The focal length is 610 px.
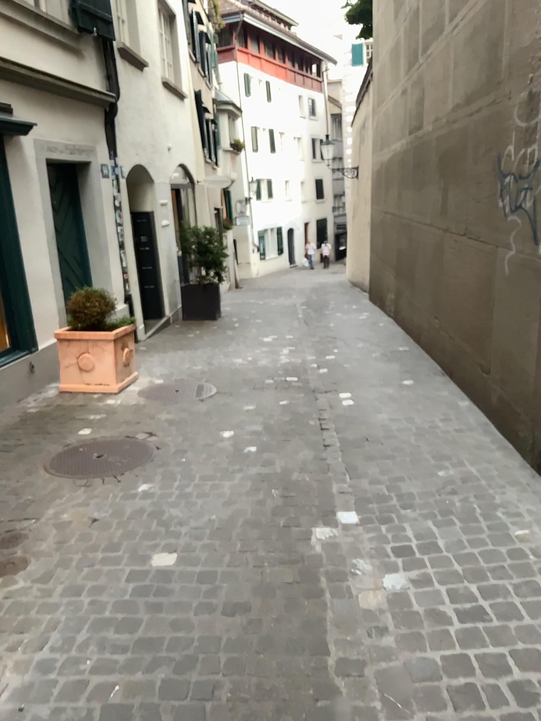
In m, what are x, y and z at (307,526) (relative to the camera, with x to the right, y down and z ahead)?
(0.17, 0.82, 2.94)

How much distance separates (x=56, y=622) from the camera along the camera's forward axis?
2.29m

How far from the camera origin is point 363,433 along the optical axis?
415 cm

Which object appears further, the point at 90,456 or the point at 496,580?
the point at 90,456

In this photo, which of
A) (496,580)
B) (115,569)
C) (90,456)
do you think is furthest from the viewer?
(90,456)

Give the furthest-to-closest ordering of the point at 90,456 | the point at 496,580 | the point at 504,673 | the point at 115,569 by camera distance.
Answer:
the point at 90,456
the point at 115,569
the point at 496,580
the point at 504,673

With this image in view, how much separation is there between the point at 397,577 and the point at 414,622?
28 cm

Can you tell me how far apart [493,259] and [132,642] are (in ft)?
10.4

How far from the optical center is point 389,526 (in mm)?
2893

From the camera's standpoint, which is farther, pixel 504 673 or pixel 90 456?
pixel 90 456

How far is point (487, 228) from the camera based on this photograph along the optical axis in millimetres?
4199

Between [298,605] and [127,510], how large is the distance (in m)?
1.20

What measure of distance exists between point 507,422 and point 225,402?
7.21 ft

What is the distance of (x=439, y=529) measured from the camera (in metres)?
2.83

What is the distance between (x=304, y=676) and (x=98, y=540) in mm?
1279

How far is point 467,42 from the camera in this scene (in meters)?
4.55

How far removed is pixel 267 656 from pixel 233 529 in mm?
888

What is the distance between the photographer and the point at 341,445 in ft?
13.0

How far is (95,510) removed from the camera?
318 cm

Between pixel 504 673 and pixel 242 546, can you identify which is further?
pixel 242 546

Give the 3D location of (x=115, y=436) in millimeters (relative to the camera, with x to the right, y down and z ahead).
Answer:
(-1107, 554, 4297)

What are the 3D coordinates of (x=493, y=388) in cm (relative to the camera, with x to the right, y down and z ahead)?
(145, 20, 396)

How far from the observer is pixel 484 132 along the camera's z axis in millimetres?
4215
